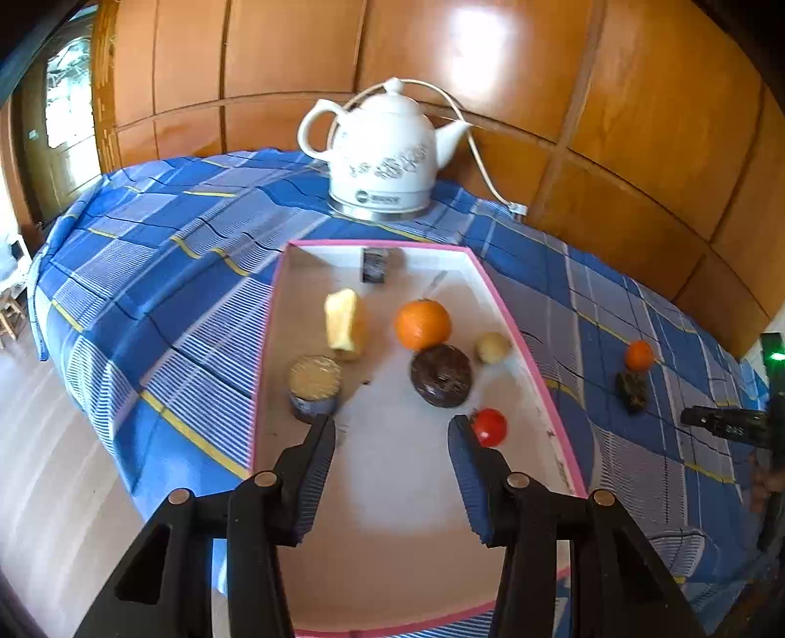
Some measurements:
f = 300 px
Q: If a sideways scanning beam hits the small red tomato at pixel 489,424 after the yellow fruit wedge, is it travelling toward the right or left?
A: right
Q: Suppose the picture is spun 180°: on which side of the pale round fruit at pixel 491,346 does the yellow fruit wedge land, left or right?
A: right
